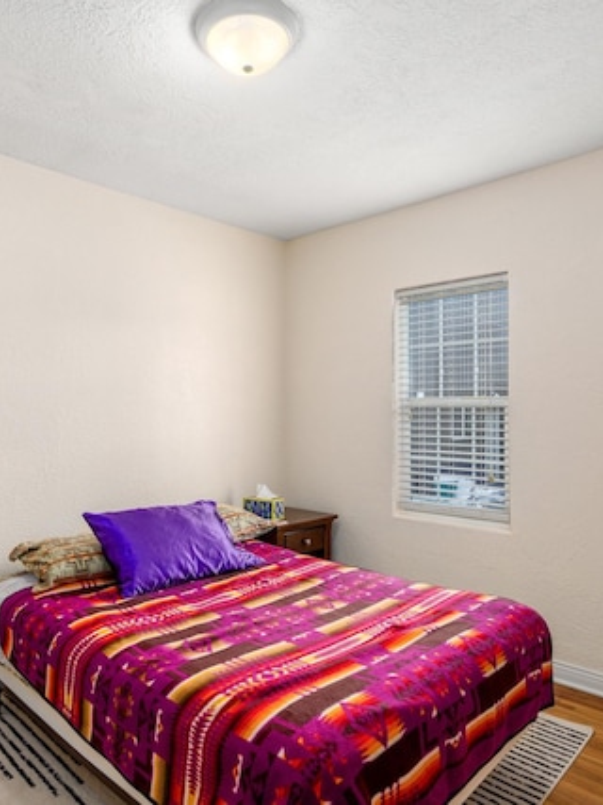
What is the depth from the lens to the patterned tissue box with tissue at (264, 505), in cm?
365.0
